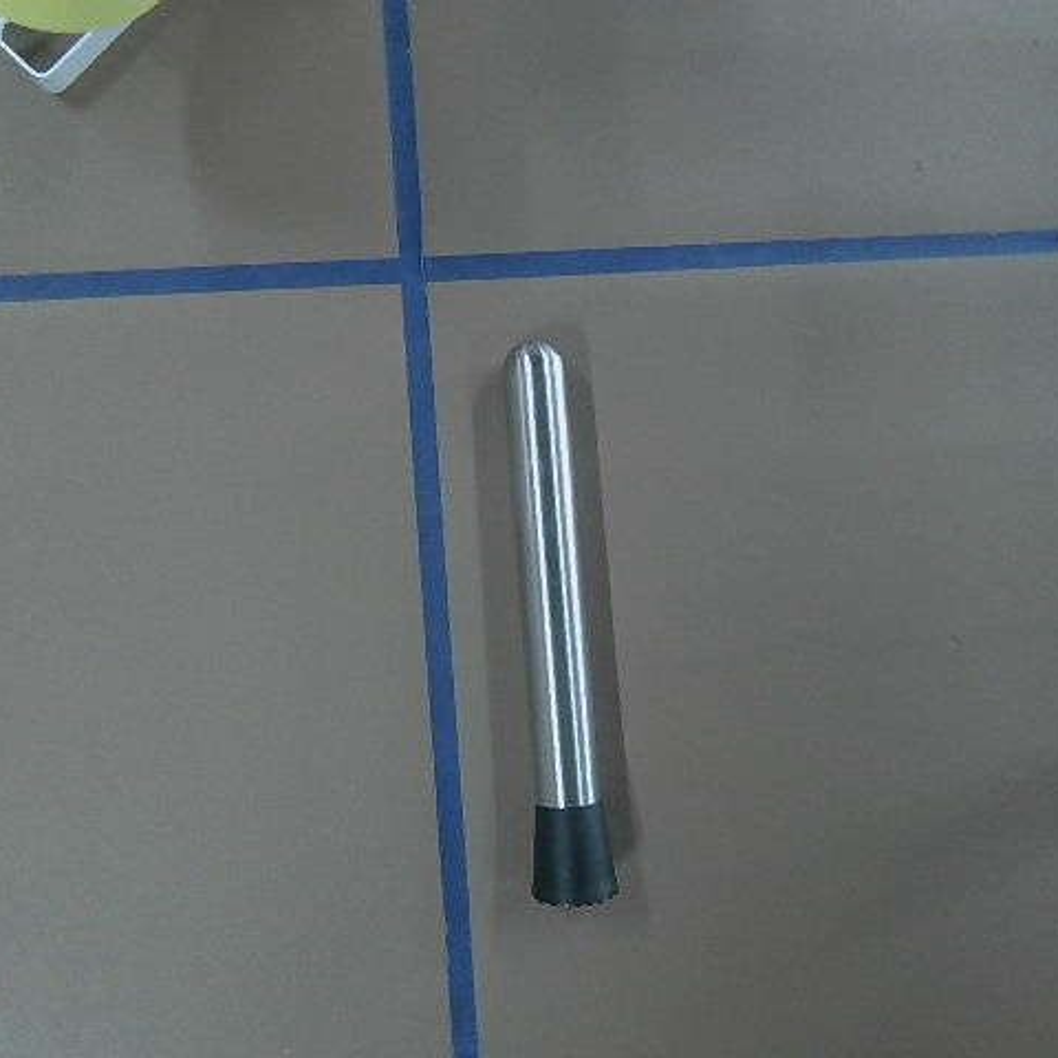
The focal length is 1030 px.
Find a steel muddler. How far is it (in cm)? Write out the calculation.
Pixel: (556, 627)
Edges: (547, 341), (575, 907)
Apparent span = √((575 − 547)² + (907 − 341)²) = 567 px
Real span ≈ 20.9 cm
Distance = focal length × real span ÷ apparent span = 1030 × 20.9 ÷ 567 = 38.0 cm
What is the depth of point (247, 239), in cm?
38.9
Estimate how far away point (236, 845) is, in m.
0.386
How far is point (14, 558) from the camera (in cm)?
38.0
